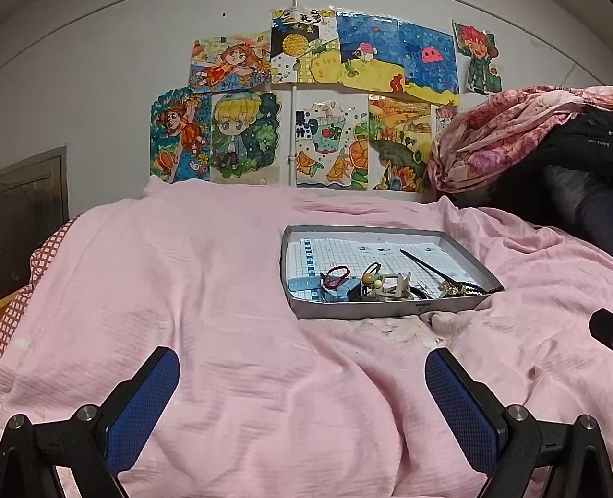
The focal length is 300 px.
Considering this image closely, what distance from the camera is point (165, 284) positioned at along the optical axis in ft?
0.939

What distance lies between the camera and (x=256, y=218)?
24.03 inches

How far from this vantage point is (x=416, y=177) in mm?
1059

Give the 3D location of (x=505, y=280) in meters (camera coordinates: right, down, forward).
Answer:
(0.365, 0.052, 0.450)

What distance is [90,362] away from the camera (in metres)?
0.181

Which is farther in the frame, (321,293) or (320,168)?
(320,168)

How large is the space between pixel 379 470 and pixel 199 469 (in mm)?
133

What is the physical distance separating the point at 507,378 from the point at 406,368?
108mm

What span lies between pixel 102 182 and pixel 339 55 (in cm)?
106.7

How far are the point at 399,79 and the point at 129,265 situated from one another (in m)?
1.107

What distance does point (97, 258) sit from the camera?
24.7cm

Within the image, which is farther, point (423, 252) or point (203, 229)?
point (423, 252)

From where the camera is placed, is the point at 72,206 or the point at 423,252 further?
the point at 72,206

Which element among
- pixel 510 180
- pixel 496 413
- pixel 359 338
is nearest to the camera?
pixel 496 413

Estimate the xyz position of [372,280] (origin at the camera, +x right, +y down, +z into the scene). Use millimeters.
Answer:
(92, 44, 403)

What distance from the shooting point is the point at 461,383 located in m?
0.078

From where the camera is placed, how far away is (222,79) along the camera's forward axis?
3.086 ft

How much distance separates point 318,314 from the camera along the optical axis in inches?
14.86

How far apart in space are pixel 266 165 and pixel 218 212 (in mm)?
497

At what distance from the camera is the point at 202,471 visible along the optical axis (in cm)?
15.4

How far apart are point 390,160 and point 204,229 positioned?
0.821m

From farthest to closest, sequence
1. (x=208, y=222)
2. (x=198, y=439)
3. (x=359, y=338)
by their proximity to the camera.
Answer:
(x=208, y=222) → (x=359, y=338) → (x=198, y=439)

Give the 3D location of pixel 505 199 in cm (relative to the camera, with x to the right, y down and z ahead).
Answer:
(56.9, -15.0, 69.9)
